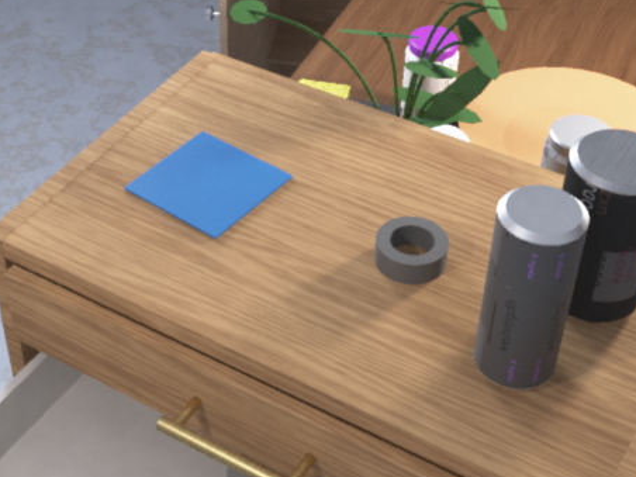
How far away does the can at (618, 218) sit from the point where this was shot?
[A] 779 mm [B] 1422 mm [C] 427 mm
[A] 779 mm
What depth does the camera see the spot at (242, 359) at?
[A] 819 mm [B] 418 mm
[A] 819 mm
Distance of the tile at (208, 183) from camera < 400 mm?
[A] No [B] Yes
[A] No
If you stretched a string from the tile at (208, 183) straight to the can at (618, 218), how long would it be?
[A] 320 mm [B] 121 mm [C] 197 mm [D] 519 mm
[A] 320 mm
Could you check if the spot at (521, 111) is closer to the camera than 2000 mm?
[A] Yes [B] No
[A] Yes
Say how far the spot at (528, 276) is from the spot at (524, 325).
[A] 11 mm [B] 21 mm [C] 6 mm [D] 41 mm
[D] 41 mm
Work out how far the spot at (242, 359) is from the spot at (521, 111).
[A] 395 mm [B] 792 mm [C] 1589 mm [D] 197 mm
[B] 792 mm
